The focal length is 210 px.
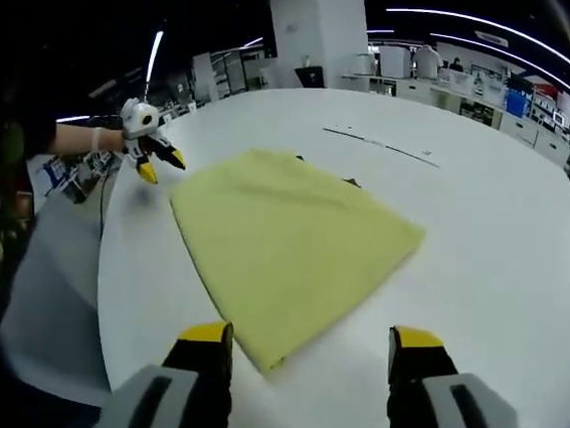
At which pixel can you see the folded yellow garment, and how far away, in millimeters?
(287, 246), 216 millimeters

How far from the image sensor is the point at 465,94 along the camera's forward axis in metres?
1.229

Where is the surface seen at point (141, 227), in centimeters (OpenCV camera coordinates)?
(-25.4, 1.8, 31.0)

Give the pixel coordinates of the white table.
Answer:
(498, 233)

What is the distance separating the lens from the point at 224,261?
21.6cm

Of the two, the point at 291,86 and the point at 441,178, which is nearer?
the point at 441,178

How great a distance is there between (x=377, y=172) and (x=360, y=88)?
310.0 centimetres

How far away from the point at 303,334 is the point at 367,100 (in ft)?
2.920

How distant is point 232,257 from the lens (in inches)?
8.58

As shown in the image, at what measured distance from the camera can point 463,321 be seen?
11.1 centimetres

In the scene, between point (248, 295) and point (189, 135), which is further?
point (189, 135)

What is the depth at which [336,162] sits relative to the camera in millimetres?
345

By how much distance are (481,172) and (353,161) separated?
10.20 inches

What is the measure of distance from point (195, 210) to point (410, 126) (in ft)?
1.781

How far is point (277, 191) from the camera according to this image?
296mm

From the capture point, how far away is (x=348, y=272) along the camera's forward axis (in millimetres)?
177

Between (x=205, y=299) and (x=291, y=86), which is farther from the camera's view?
(x=291, y=86)

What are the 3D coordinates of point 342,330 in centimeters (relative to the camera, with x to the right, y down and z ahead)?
(4.2, 8.9, 14.0)

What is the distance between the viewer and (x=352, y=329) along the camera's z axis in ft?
0.454
